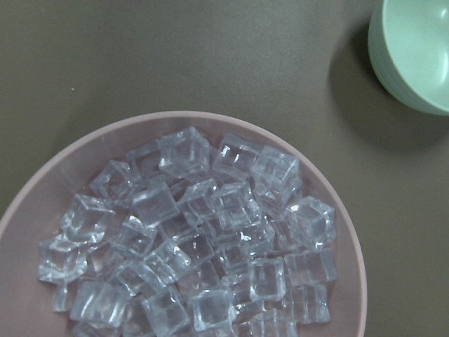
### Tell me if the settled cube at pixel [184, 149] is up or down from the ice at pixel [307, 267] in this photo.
up

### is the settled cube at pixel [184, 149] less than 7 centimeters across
yes

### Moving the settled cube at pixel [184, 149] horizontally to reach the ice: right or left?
right

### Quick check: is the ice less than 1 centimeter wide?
no

